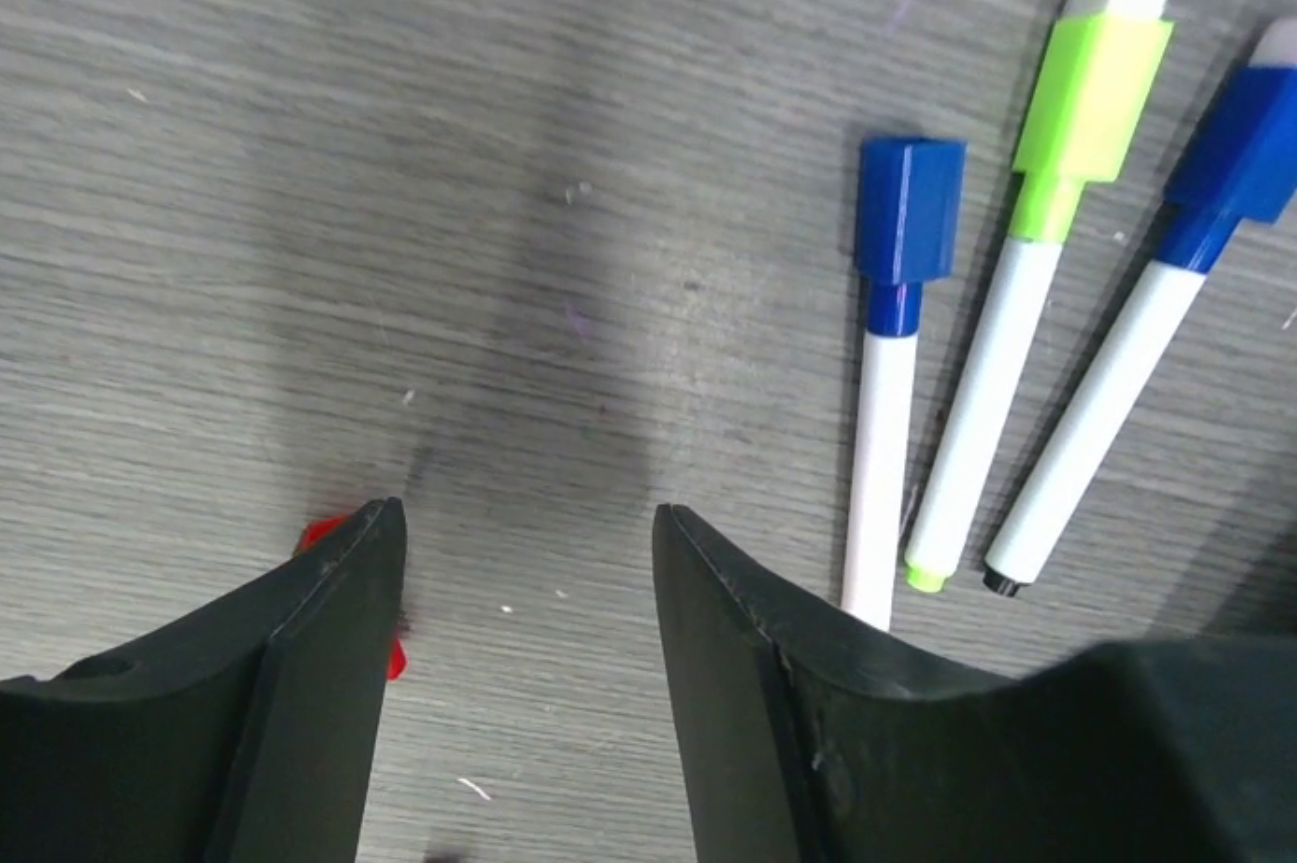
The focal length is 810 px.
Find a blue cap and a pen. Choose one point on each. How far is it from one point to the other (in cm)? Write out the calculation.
Blue cap: pixel (909, 167), depth: about 12.9 cm
Pen: pixel (1273, 120), depth: about 13.0 cm
Offset in the image plane: about 6.0 cm
Depth offset = 13.0 - 12.9 = 0.1 cm
Straight-line distance = sqrt(offset in the image plane^2 + depth offset^2) = sqrt(6.0^2 + 0.1^2) = 6.0 cm
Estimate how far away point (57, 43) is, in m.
0.12
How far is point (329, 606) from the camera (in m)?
0.10
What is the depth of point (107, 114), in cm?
12.9
